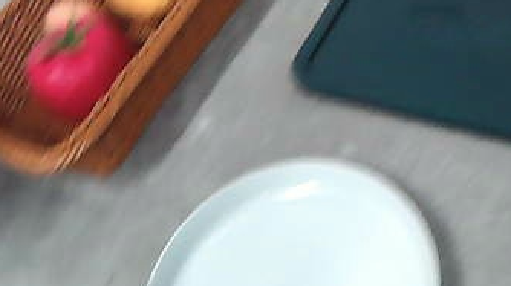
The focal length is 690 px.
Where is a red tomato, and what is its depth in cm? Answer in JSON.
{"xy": [75, 63], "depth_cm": 50.4}
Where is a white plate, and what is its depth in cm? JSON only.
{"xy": [306, 243], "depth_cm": 43.0}
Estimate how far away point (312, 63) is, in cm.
50.8
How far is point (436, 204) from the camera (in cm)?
41.5
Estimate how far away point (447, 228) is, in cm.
40.4
